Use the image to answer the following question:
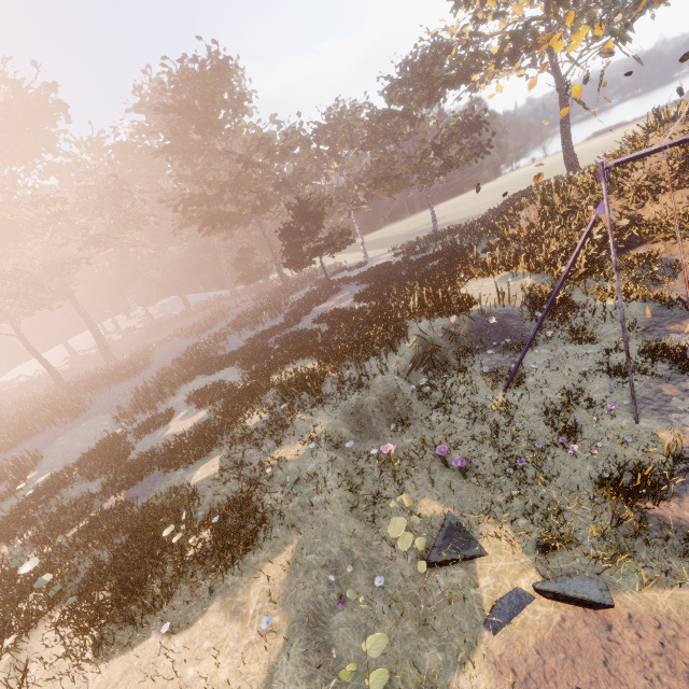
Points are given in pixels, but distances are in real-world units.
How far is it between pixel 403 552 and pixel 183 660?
16.4ft

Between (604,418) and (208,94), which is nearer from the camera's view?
(604,418)

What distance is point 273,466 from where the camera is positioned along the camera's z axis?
1143 cm

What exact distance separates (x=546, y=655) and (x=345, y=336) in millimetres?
16474

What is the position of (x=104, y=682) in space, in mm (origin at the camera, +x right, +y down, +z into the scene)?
(-5060, 7130, 7277)

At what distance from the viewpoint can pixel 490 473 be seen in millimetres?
9188

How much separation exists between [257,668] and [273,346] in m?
19.5

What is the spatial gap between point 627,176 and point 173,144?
4122cm

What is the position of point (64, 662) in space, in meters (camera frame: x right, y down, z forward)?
(-6.58, 7.46, 8.08)

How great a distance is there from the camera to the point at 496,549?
7391 millimetres

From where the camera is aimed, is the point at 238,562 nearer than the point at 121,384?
Yes

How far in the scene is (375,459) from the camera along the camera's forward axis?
37.3ft

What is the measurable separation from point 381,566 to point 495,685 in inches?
116

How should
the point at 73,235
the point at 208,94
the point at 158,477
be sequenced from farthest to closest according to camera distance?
the point at 73,235
the point at 208,94
the point at 158,477

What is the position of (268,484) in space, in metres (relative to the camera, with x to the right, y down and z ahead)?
(-2.39, 4.42, 10.84)

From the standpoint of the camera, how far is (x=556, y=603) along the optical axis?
617 cm

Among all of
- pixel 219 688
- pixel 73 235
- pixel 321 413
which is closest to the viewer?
pixel 219 688

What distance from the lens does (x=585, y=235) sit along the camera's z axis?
8.55 meters

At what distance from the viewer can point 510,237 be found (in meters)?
23.9

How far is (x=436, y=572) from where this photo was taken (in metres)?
7.42

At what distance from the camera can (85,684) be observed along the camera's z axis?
24.3ft

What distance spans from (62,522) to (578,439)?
1875 cm
